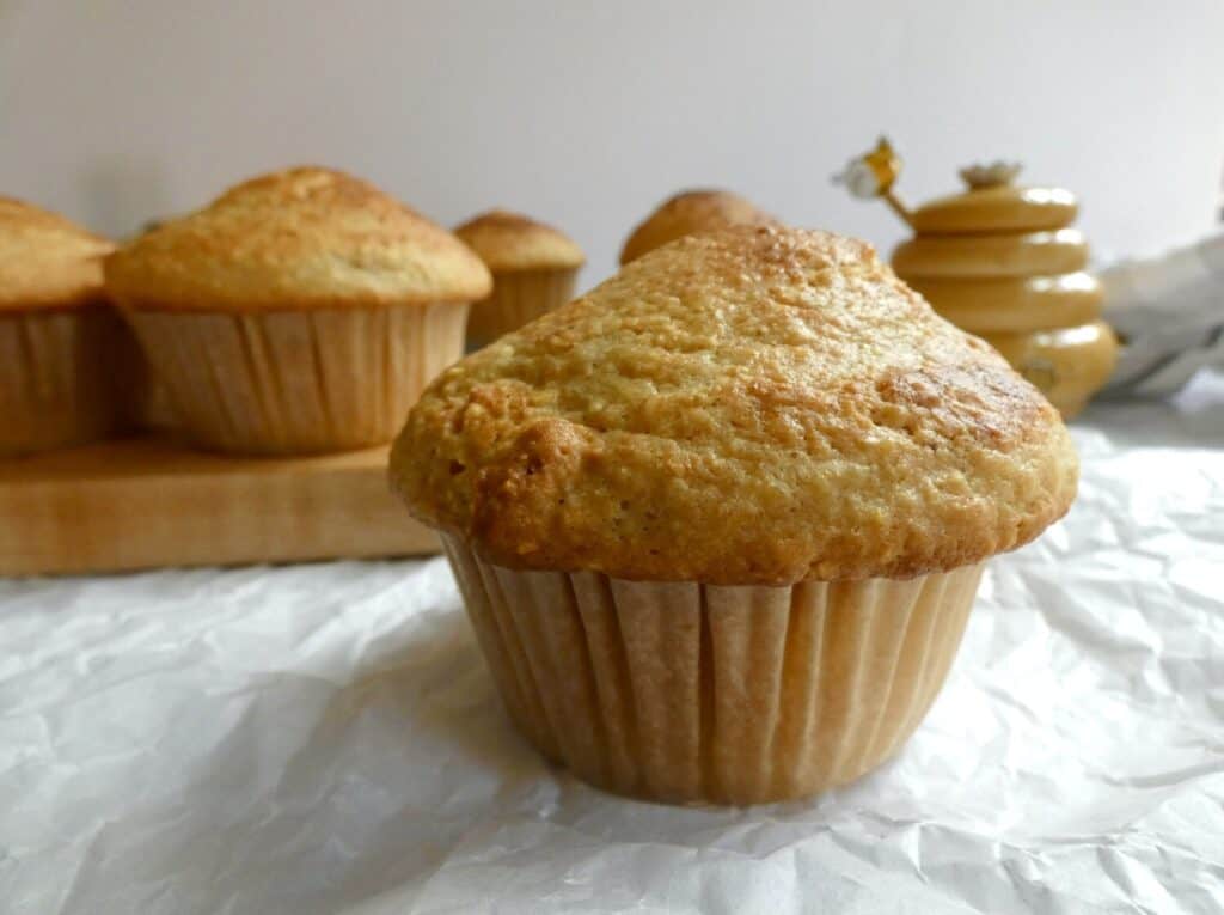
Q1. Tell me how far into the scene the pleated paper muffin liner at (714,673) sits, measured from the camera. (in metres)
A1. The depth is 0.182 metres.

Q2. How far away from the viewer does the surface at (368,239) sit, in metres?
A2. It's roughly 0.260 metres from the lens.

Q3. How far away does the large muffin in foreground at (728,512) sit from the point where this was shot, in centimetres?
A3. Roughly 16.8 centimetres.

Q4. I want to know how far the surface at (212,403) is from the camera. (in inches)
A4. It's 10.6 inches away.

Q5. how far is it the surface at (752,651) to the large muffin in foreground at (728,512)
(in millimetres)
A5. That's roughly 22 millimetres.

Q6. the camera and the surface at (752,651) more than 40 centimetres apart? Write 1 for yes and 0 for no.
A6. 0

